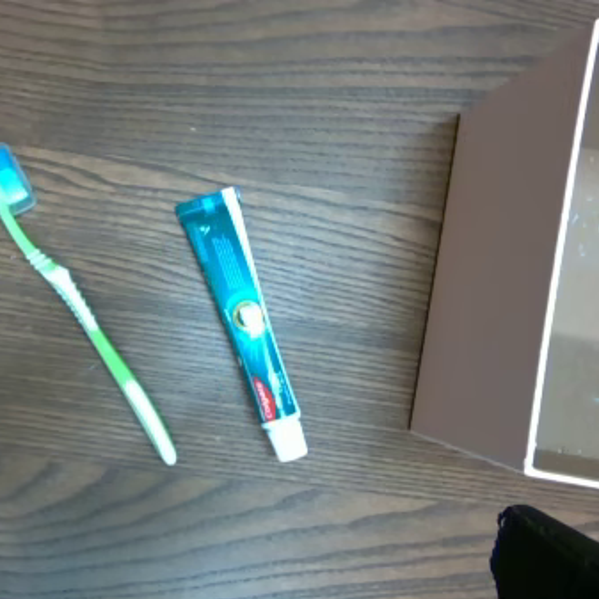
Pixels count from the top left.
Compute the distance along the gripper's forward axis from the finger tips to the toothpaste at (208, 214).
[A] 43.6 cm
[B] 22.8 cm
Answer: B
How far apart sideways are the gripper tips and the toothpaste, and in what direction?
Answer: 0.4 cm left
